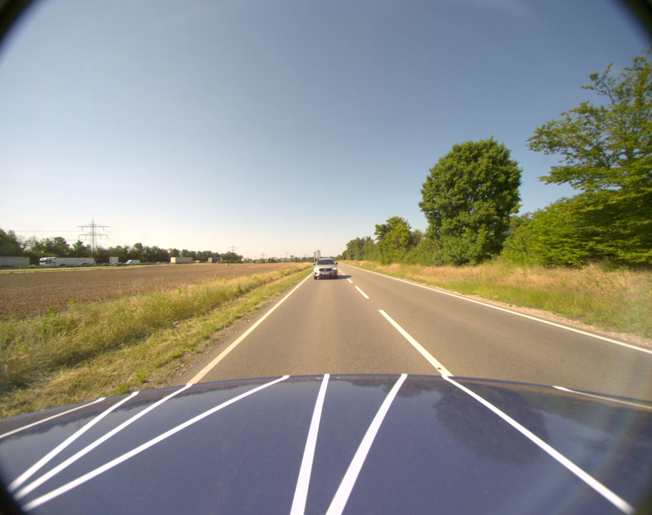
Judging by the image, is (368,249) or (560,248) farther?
(368,249)

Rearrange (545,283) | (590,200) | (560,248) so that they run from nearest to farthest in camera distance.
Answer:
1. (590,200)
2. (545,283)
3. (560,248)

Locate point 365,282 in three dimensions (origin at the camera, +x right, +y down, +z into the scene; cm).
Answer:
(262, 151, 1584)

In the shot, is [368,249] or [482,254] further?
[368,249]

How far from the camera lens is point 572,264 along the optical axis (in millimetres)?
9075

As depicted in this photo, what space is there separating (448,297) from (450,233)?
8147 millimetres

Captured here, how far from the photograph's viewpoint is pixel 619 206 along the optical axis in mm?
7875

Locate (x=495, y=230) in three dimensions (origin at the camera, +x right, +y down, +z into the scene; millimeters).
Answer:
(10525, -1810, 14297)

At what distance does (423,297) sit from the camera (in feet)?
30.0

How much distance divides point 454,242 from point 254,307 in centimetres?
1349

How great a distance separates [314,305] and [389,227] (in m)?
29.3

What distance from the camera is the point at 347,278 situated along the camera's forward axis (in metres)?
18.9

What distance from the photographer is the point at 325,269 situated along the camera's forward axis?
681 inches

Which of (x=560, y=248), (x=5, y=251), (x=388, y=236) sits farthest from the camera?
(x=5, y=251)

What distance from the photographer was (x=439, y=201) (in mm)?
14987

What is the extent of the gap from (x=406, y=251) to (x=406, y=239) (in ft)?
6.07

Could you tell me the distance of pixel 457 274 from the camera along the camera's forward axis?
47.8 feet

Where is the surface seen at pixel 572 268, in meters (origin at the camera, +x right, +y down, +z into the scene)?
(10.16, 0.37, 9.50)

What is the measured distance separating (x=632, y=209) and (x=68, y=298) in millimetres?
24509

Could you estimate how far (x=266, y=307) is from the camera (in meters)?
8.30

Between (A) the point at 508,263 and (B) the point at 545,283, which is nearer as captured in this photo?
(B) the point at 545,283

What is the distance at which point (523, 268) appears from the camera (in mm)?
11044

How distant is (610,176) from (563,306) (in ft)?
14.9
